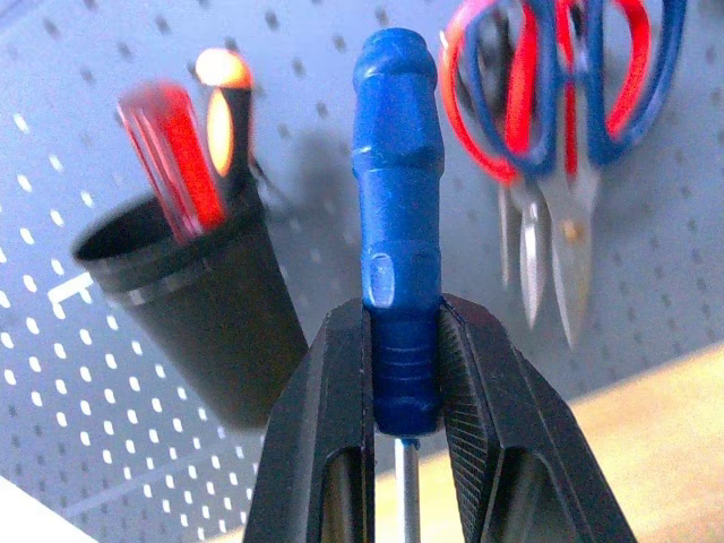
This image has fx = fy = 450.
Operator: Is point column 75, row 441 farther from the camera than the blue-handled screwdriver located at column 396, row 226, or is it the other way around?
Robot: point column 75, row 441
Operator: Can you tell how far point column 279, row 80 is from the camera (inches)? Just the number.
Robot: 9.5
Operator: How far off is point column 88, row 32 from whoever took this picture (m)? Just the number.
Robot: 0.229
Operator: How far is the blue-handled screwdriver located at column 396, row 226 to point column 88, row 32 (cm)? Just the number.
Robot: 23.4
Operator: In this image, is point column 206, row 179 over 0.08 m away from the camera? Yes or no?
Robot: Yes.
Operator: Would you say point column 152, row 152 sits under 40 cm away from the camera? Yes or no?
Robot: Yes.
